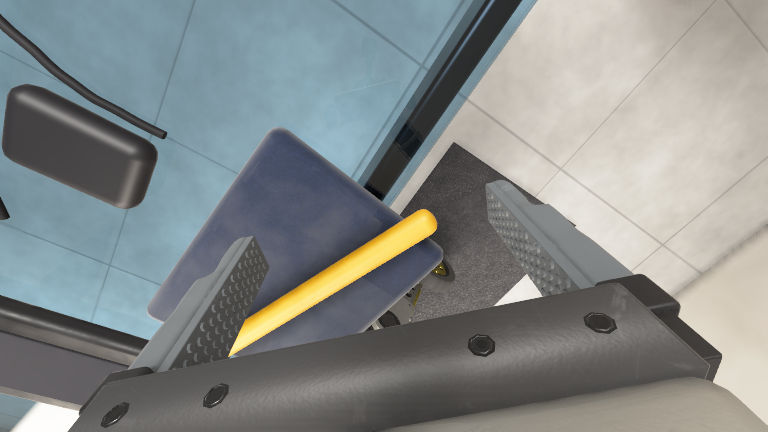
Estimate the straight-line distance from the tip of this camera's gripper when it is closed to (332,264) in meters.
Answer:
0.19

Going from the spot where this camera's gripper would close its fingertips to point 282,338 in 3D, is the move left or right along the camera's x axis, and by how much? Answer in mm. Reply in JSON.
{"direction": "left", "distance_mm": 116}

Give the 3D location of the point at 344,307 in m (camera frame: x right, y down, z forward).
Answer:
(-0.045, 0.105, 0.361)

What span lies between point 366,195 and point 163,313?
269 millimetres

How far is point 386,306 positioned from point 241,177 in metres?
0.21

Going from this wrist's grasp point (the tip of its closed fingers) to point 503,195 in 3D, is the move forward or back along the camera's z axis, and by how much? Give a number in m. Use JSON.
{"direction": "back", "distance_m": 0.022}

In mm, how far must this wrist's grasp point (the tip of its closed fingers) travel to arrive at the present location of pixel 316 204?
160

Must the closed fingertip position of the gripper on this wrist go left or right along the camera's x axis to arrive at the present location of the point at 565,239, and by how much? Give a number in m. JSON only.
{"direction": "right", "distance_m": 0.061}

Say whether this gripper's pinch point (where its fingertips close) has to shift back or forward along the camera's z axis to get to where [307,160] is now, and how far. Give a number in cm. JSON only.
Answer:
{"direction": "forward", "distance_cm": 13.0}

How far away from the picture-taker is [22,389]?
39.9 cm

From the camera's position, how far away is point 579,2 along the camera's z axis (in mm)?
873

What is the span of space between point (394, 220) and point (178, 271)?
0.23 meters

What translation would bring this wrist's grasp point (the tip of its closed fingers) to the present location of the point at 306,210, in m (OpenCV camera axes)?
(-0.069, -0.011, 0.151)

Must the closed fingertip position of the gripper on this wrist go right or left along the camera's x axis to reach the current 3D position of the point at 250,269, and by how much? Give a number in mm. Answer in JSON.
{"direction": "left", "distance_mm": 53}

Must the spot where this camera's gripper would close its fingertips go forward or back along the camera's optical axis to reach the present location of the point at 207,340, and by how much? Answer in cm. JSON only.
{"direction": "back", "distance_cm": 4.8}

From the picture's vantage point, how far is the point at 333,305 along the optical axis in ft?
1.18

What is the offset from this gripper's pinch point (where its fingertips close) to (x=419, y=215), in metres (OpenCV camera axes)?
(0.039, -0.006, 0.140)

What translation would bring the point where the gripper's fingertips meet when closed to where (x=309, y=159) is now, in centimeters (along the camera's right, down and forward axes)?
(-6.1, -5.6, 13.0)

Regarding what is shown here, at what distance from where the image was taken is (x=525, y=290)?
4.411 feet

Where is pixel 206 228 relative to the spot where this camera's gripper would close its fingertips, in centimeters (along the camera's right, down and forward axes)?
(-16.9, 0.7, 15.8)
